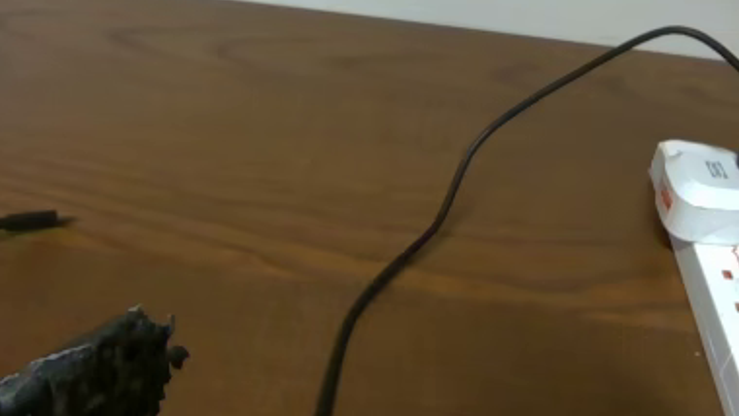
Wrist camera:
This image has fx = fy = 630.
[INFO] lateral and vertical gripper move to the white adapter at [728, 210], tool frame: 0.136 metres to the right, 0.100 metres down
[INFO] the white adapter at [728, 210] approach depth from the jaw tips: 0.208 metres
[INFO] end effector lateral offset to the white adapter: 0.136 metres to the right
